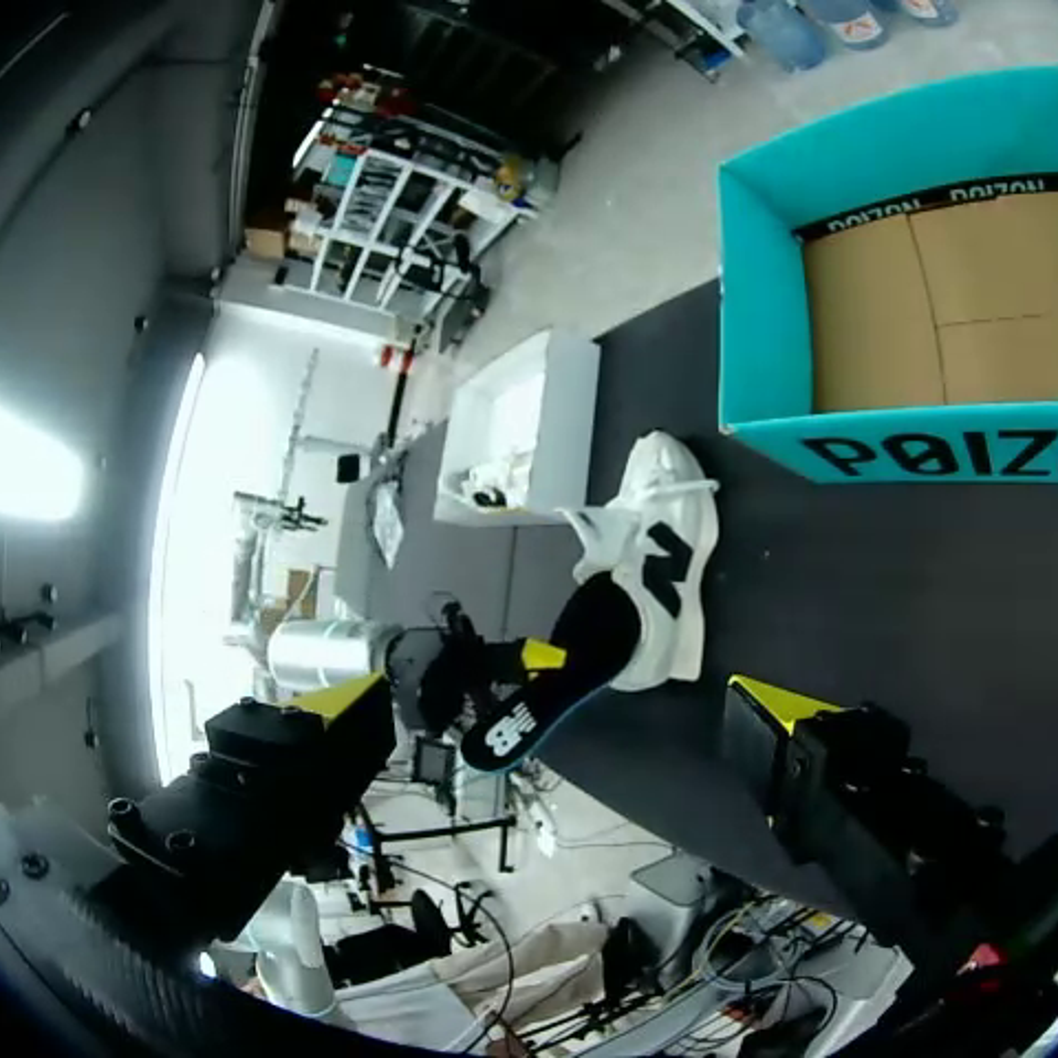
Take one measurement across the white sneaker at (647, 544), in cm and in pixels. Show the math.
Real size ≈ 25.6 cm
Edge pixels: (631, 449), (671, 677)
Size in pixels = √((671 - 631)² + (677 - 449)²) = 231 px
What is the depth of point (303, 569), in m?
4.044
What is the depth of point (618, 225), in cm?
212.9
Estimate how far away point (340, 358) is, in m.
4.577
